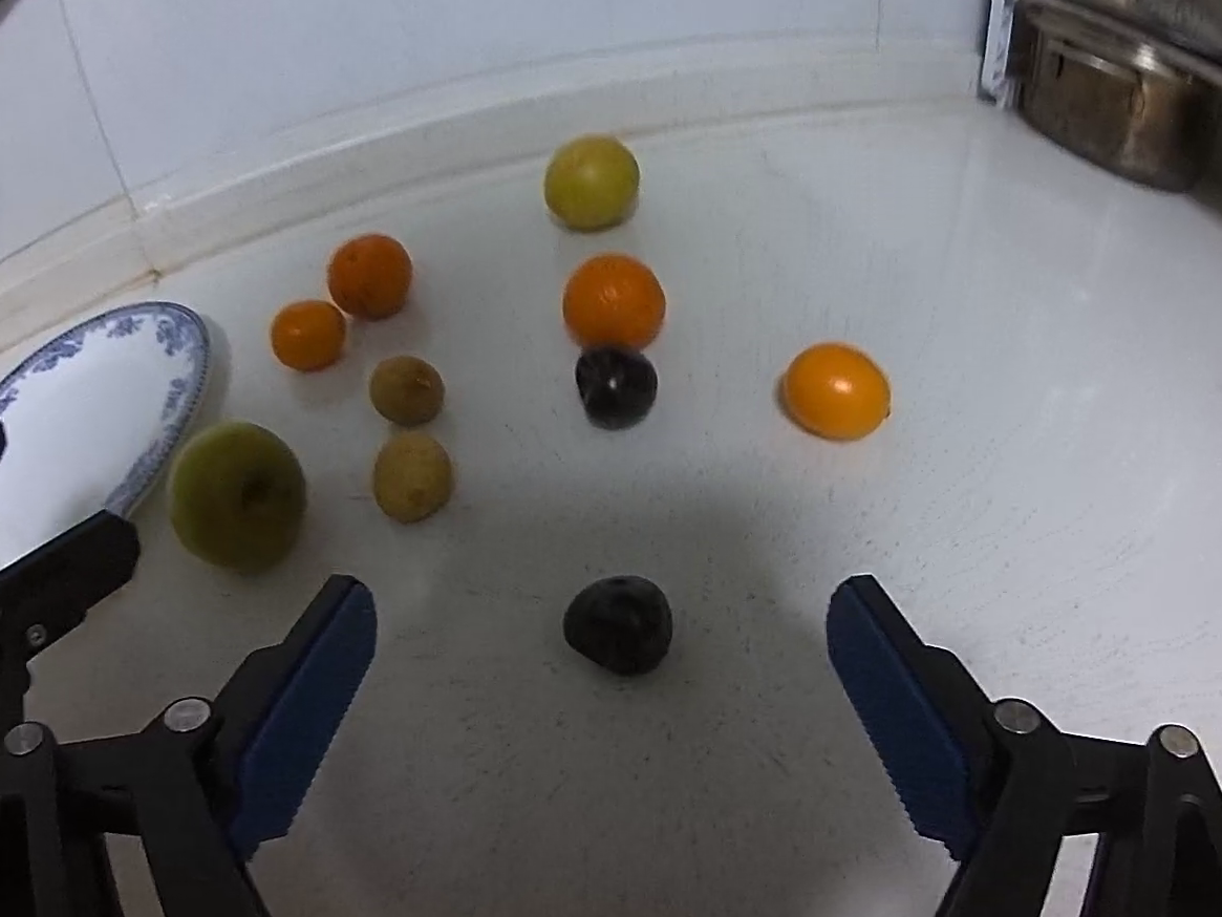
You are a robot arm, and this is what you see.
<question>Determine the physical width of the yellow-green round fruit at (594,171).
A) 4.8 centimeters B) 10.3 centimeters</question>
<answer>A</answer>
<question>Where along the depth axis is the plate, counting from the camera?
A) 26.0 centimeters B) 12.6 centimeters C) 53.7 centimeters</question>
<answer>A</answer>
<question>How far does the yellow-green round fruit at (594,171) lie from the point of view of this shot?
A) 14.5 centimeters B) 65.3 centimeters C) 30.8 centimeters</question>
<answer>C</answer>
